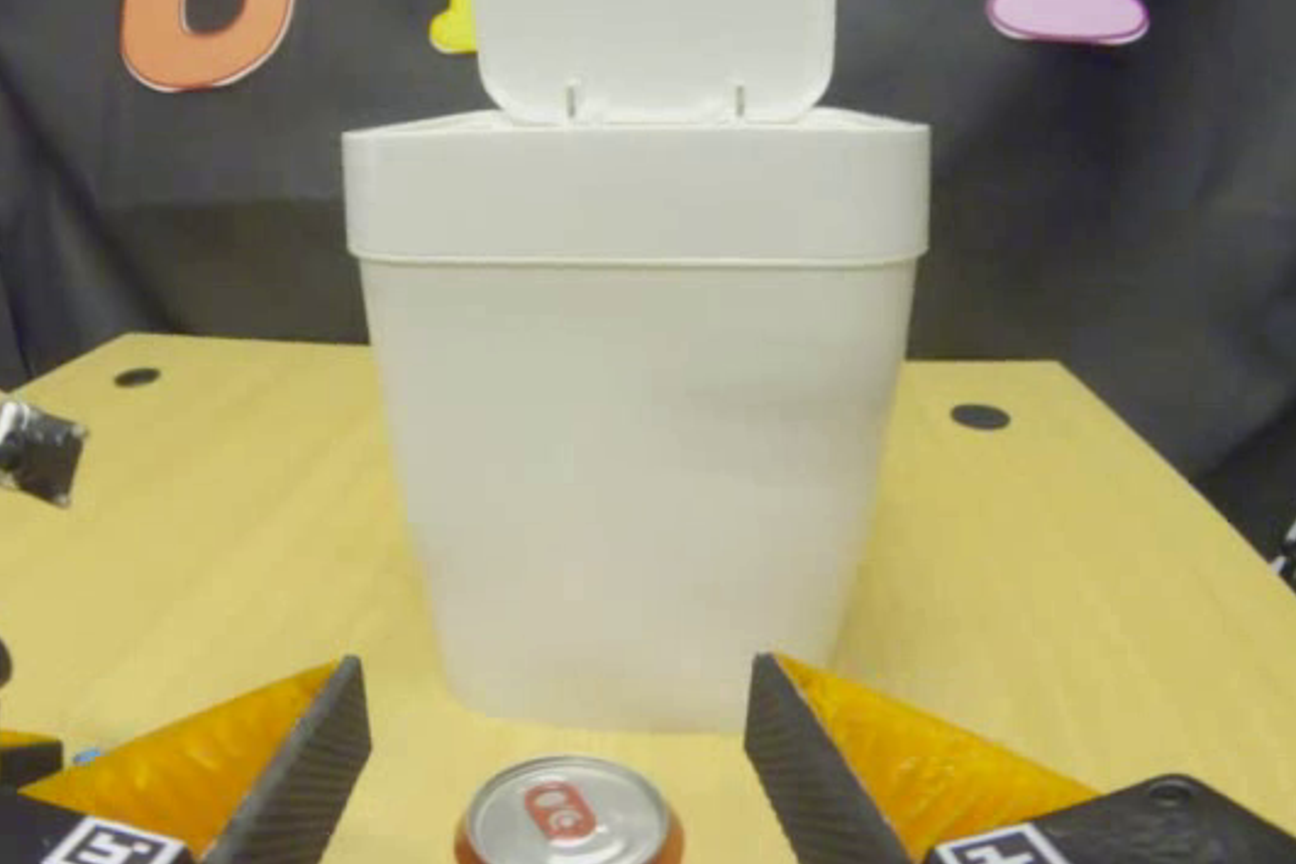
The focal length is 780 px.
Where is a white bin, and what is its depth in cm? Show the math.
Pixel: (638, 430)
Edges: (360, 268), (916, 268)
Span in pixels = 916 - 360 = 556 px
Actual span ≈ 18.0 cm
Distance from the camera = focal length × actual span / span in pixels = 780 × 18.0 / 556 = 25.3 cm
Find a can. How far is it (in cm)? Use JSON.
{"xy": [567, 862], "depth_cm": 15.5}
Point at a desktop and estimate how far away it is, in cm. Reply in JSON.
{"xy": [1104, 601], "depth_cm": 35.9}
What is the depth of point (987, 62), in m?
0.612
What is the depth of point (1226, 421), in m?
0.638
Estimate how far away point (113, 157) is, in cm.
85.4
